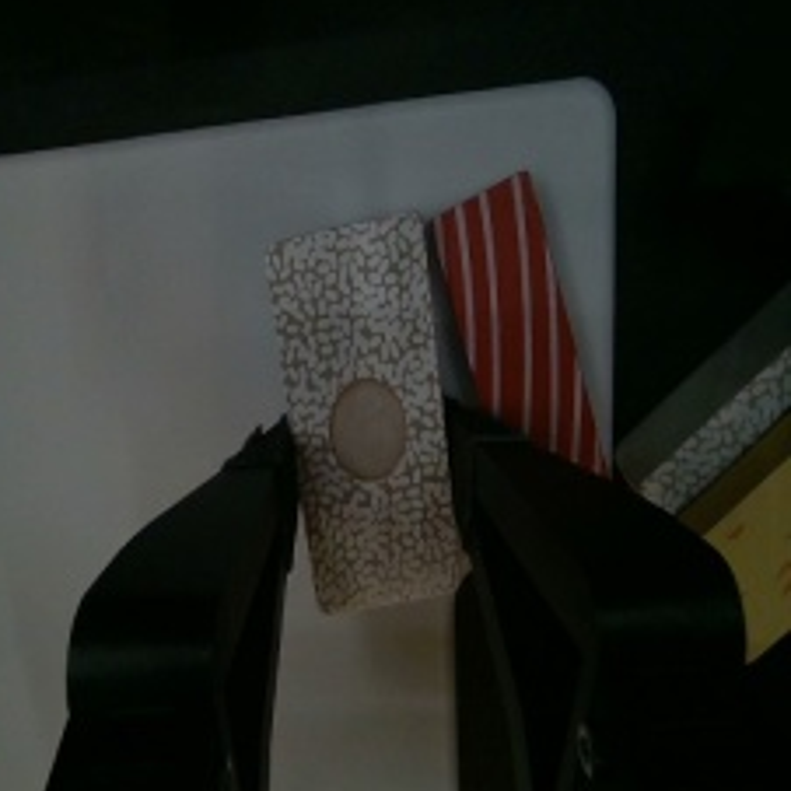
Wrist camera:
Input: Give your best guess for how wide the rice is. (in centimetres)
Output: 3.4
Input: As seen in the photo, which lies farther from the camera: the rice or the pale cutting board?
Output: pale cutting board
